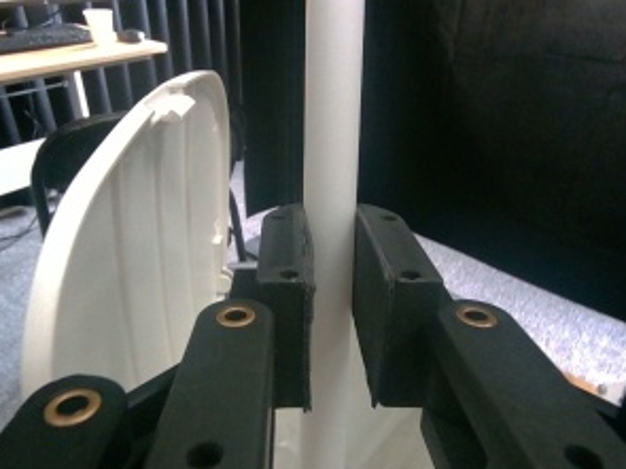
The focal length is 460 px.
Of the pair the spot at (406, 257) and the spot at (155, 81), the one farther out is the spot at (155, 81).
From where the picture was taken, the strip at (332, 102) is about 97 millimeters away.
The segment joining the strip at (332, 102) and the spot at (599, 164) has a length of 1290 millimeters.
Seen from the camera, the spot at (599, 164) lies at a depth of 1171 millimeters.
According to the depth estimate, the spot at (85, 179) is 96 millimeters from the camera.
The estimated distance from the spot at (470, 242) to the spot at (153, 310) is 1404 millimeters.
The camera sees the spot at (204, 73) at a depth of 171 millimeters.
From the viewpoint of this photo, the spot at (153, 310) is 163 millimeters away.
